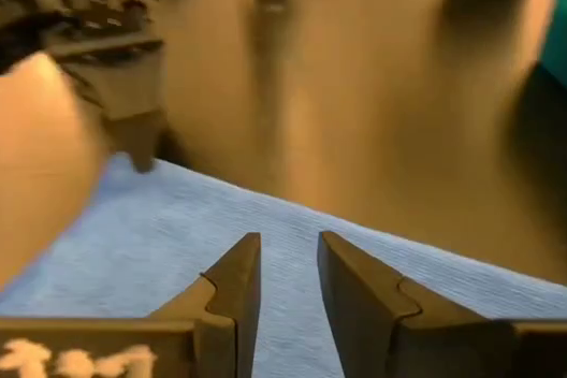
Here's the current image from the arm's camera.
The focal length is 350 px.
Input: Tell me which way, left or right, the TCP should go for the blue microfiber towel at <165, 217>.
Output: left
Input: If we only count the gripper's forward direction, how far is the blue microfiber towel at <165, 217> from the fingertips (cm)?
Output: 9.7
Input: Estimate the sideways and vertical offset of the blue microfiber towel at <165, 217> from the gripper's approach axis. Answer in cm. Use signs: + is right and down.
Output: (-6.5, 3.7)
